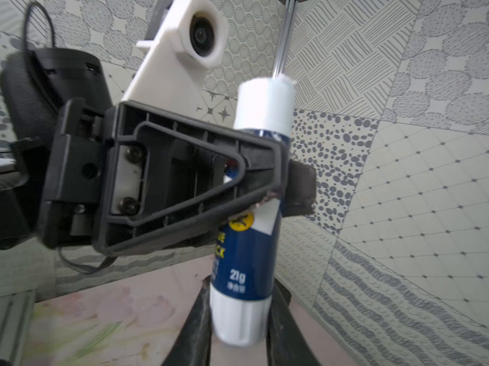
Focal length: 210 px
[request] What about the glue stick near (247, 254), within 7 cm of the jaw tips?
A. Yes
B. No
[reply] A
